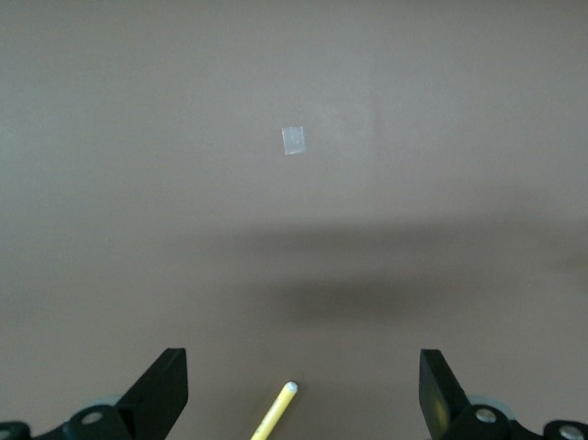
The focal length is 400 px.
How far does the TCP still need to travel forward to reach the level of the yellow pen at 288,392?
Options: 8.1 in | 4.0 in | 11.6 in | 5.7 in
Answer: 11.6 in
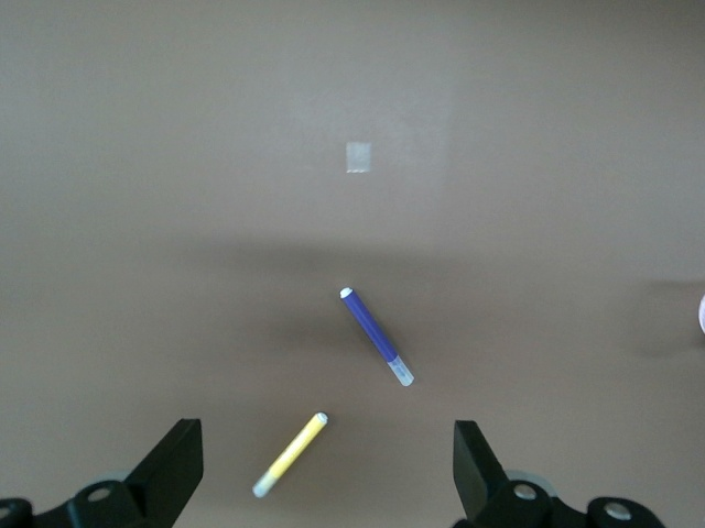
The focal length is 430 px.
How far does the TCP still need to travel forward to reach the level of the yellow pen at 320,420?
Options: 12.5 in | 20.7 in | 7.5 in
Answer: 12.5 in
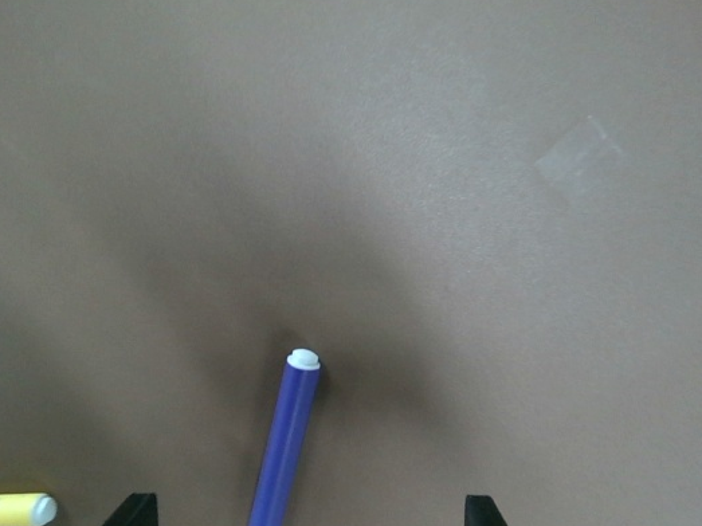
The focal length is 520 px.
How far does the TCP still need to travel forward to reach the level of the yellow pen at 28,509?
Options: 1.5 in | 0.7 in | 3.2 in
Answer: 3.2 in
